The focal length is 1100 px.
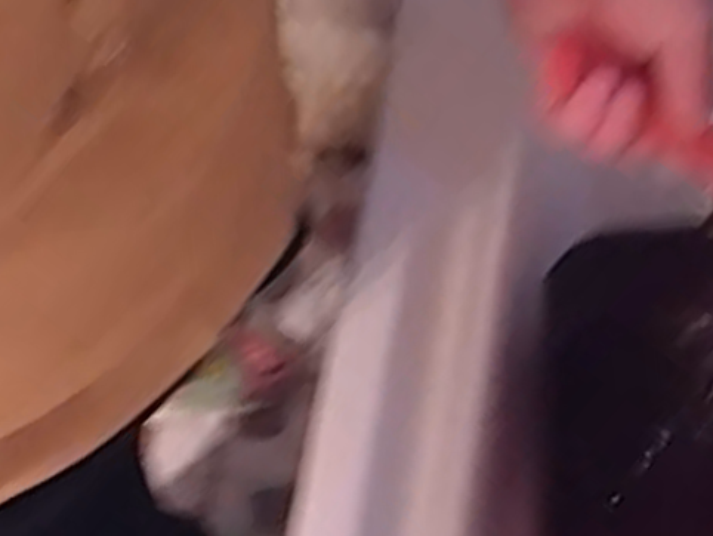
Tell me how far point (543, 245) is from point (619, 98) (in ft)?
0.89

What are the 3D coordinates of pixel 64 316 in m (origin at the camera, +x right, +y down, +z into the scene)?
(-0.084, 0.014, 0.314)

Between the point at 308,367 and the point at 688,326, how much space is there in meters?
0.76

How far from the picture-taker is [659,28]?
41.7 centimetres

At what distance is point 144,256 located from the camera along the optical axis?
12.84 inches

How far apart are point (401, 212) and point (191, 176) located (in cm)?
22.0

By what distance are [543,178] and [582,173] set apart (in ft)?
0.08

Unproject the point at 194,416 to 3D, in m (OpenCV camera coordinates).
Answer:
(-0.192, 0.176, 1.287)

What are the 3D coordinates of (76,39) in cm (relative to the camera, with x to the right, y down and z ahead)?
(-5.2, -4.2, 20.8)

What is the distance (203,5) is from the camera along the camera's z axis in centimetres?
27.0

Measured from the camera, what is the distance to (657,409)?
1.823 feet

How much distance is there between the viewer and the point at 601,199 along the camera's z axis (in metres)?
0.69

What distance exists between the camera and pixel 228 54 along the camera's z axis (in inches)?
11.51

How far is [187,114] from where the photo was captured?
0.30 metres

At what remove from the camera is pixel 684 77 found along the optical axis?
43.3 centimetres

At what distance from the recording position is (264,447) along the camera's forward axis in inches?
50.18

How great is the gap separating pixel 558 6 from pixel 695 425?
0.24m

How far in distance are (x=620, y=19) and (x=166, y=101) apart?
202 mm
